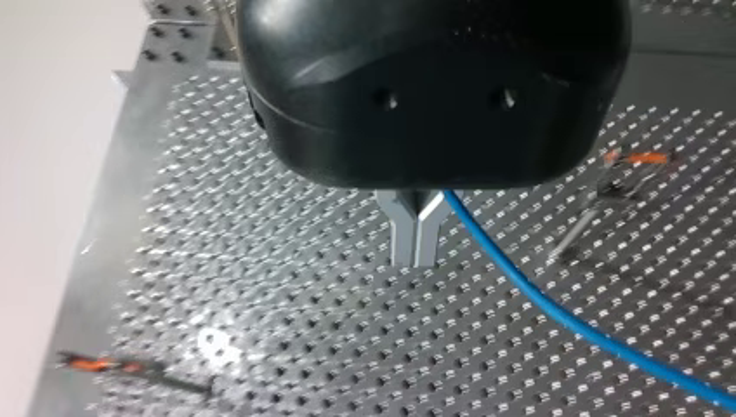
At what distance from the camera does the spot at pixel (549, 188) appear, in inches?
~18.4 in
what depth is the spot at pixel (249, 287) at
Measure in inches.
~17.4 in
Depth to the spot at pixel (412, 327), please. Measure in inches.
~16.7 in
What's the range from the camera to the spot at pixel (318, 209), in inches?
~18.4 in
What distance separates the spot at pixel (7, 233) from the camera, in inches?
~18.7 in
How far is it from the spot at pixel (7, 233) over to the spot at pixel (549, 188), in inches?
~19.1 in
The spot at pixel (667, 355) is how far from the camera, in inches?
~16.1 in
